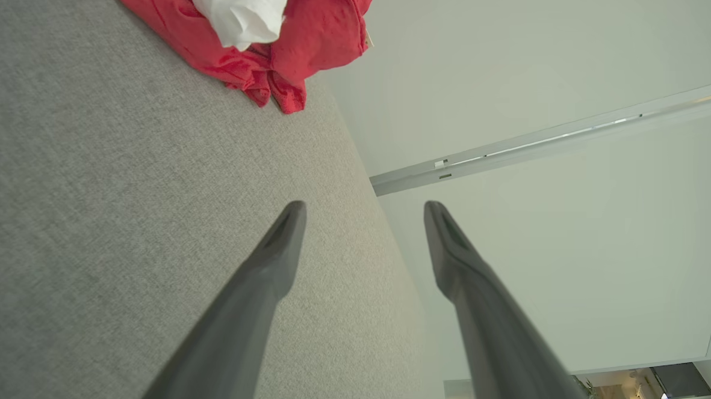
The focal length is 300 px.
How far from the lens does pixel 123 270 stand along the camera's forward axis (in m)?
0.14

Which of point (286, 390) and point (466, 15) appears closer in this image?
point (286, 390)

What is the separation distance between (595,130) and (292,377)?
2.760ft

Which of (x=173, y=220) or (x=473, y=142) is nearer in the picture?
(x=173, y=220)

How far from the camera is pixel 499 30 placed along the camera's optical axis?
62.3 centimetres

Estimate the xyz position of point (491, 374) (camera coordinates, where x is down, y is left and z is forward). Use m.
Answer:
(0.035, -0.027, 0.059)

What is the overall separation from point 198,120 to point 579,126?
32.61 inches

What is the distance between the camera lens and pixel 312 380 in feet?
0.80

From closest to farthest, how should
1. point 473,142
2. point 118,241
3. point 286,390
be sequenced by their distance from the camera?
point 118,241
point 286,390
point 473,142

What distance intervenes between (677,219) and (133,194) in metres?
1.17

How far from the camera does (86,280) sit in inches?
4.94

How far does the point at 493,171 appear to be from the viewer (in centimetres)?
80.7

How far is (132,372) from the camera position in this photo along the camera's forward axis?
0.448ft

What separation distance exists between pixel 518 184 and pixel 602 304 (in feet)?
1.83

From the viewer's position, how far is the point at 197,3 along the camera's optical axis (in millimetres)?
165

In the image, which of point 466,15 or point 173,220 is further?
point 466,15

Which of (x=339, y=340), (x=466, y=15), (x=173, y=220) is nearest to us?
(x=173, y=220)

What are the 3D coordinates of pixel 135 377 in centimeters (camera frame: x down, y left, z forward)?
(8.6, 10.6, 13.8)

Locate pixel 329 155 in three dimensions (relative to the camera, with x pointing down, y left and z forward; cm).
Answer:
(-5.5, 3.2, 36.4)

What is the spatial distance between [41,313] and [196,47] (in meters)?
0.15

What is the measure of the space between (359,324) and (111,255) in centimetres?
25.9

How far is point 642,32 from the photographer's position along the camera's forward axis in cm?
56.3

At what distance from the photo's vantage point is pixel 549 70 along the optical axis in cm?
64.6
